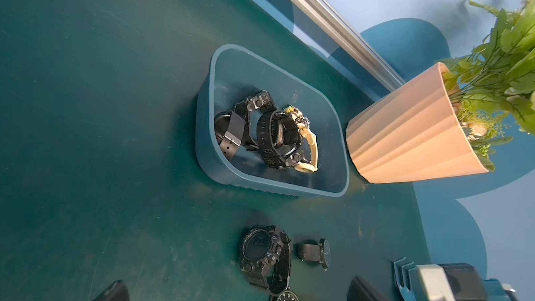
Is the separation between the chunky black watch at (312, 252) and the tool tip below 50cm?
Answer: Yes.
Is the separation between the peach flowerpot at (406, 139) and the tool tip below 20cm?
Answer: No.
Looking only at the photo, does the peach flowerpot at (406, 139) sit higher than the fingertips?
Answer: Yes.
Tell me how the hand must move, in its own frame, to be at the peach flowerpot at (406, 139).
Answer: 29.2cm to the right / 6.8cm down / 28.6cm forward.
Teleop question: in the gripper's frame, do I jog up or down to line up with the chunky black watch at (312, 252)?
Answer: Down.
